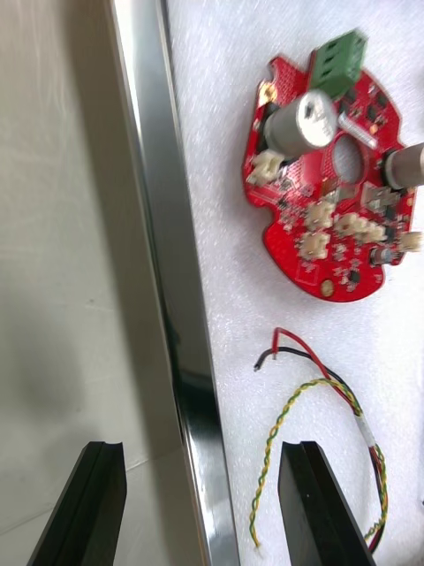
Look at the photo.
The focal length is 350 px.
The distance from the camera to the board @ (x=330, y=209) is 13.4 centimetres.
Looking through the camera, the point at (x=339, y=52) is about 12.2 centimetres away.
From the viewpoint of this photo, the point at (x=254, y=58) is 12.0 centimetres away.
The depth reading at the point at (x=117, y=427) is 12.1 centimetres.
